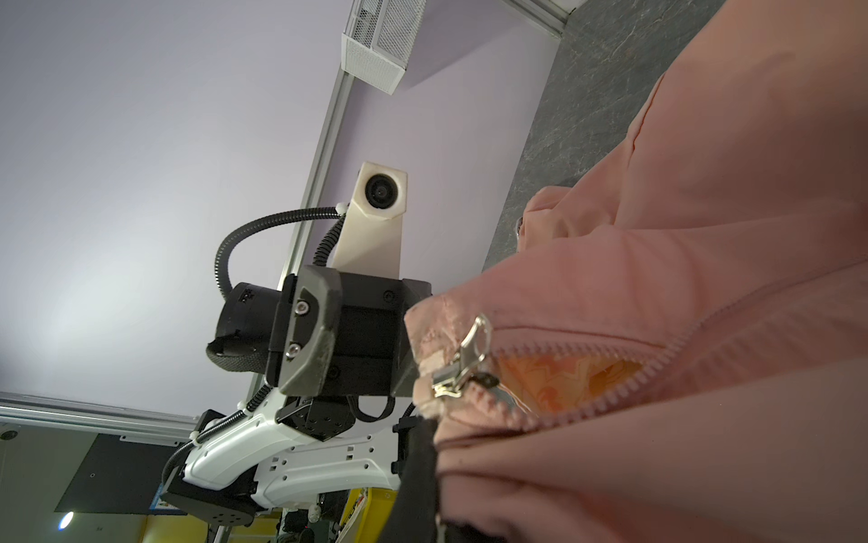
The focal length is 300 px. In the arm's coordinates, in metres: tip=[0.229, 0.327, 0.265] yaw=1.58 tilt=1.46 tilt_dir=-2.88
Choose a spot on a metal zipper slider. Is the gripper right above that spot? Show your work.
Metal zipper slider: at (450, 378)
Where the gripper would land: (857, 503)
Error right in the image ~ 0.020 m, ignoring height (the point only appears left of the landing spot because of the viewpoint)
Error up in the image ~ 0.008 m
Image right, in the arm's axes = (cos(yaw), sin(yaw)) = (cos(1.58), sin(1.58)) = (-0.009, 1.000)
Image up, in the arm's axes = (-sin(yaw), cos(yaw)) = (-1.000, -0.009)
Move = error right * image right + error up * image up = 0.020 * (-0.009, 1.000) + 0.008 * (-1.000, -0.009) = (-0.008, 0.020) m
Target = tip + move = (0.229, 0.327) + (-0.008, 0.020) = (0.221, 0.347) m
Length of the move = sqrt((-0.008)**2 + 0.020**2) = 0.022 m
Lined up (within 0.02 m)? 0.022 >= 0.02, so no
